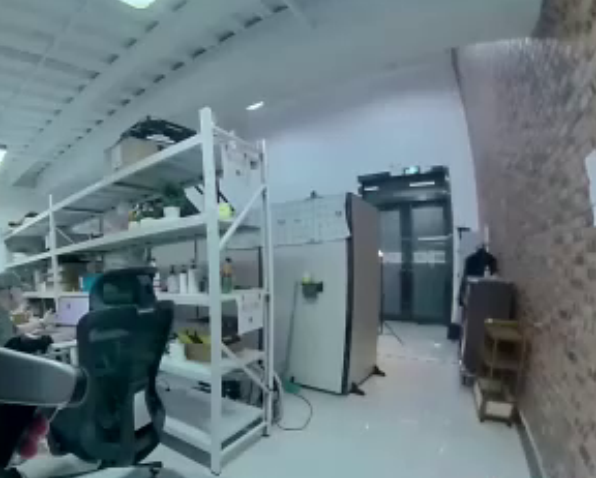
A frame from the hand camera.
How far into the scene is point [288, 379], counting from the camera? approximately 3079 mm
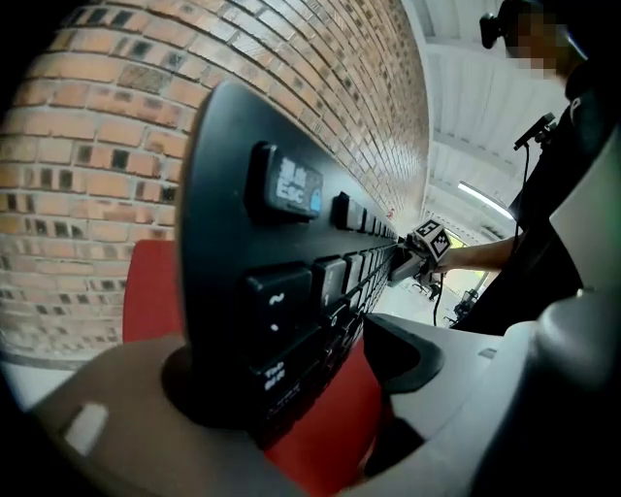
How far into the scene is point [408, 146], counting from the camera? approximately 1071 mm
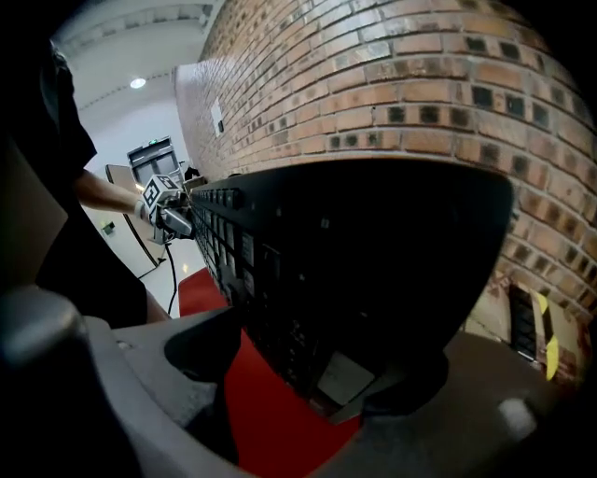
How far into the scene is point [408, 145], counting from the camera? approximately 255 mm
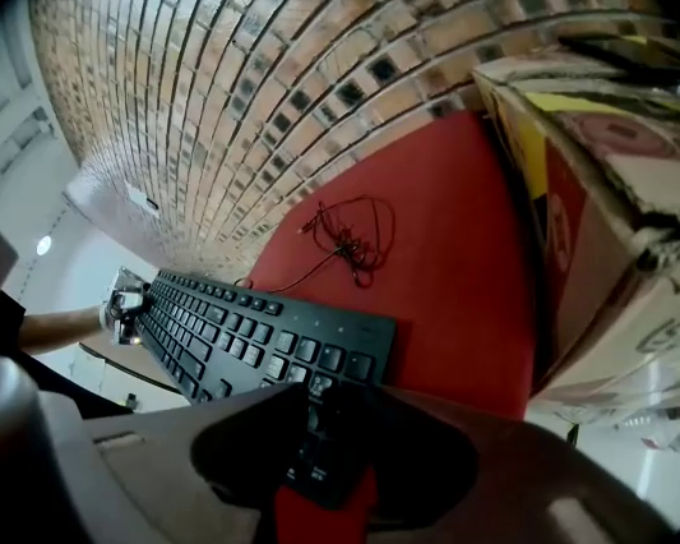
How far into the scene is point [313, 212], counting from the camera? approximately 447 mm
